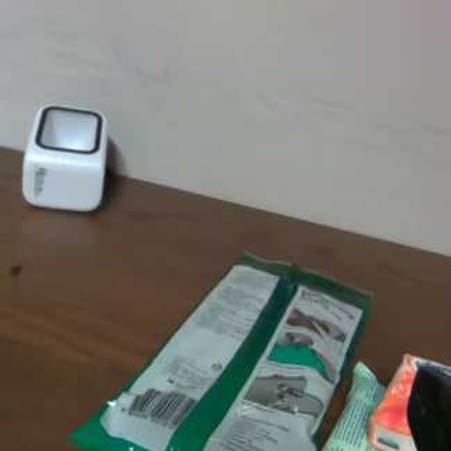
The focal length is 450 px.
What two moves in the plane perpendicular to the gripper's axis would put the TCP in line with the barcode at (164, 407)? left 0.007 meters; down 0.136 meters
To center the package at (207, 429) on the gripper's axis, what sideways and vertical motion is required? right 0.019 meters; down 0.137 meters
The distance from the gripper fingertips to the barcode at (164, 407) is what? approx. 0.198 meters
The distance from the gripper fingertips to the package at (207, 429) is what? approx. 0.187 meters
